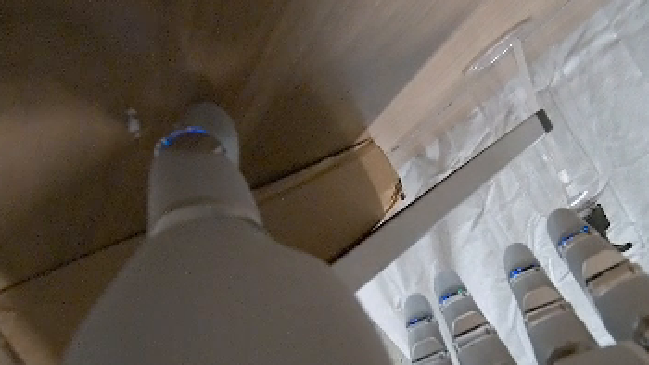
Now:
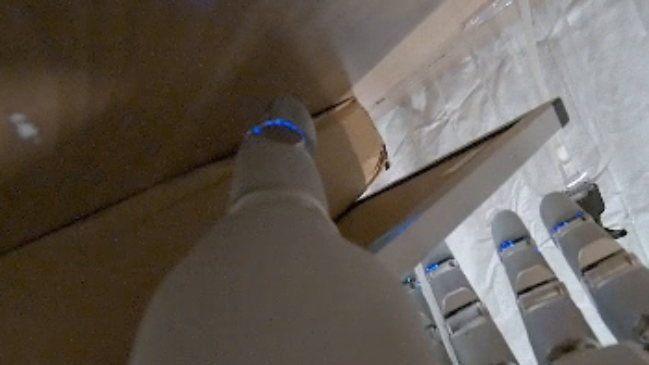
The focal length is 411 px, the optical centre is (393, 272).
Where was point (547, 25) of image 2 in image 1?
[547, 75]
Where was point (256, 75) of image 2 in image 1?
[289, 100]
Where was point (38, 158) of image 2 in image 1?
[131, 155]
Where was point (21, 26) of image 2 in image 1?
[151, 39]
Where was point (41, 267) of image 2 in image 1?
[115, 267]
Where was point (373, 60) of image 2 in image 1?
[383, 102]
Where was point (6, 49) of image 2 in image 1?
[139, 55]
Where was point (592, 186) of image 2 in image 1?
[595, 204]
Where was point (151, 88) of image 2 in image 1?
[215, 101]
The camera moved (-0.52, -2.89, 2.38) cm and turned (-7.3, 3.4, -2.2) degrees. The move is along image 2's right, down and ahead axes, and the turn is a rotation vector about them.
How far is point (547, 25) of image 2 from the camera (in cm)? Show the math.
In image 1: (547, 75)
Lens distortion: small, but non-square pixels can throw off triangulation
Depth by eye ≈ 60.9 cm
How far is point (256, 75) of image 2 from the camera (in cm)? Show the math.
In image 1: (289, 100)
Lens distortion: small, but non-square pixels can throw off triangulation
Depth by eye ≈ 13.4 cm
